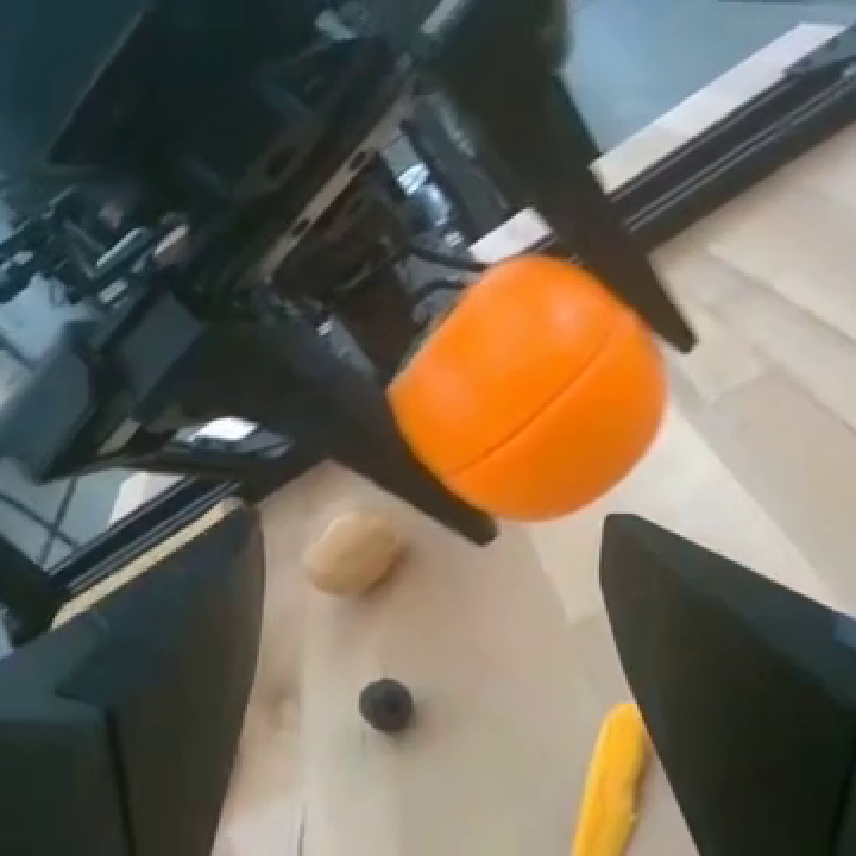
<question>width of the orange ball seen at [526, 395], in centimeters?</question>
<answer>5</answer>
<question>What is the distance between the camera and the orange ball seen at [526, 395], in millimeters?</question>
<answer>148</answer>
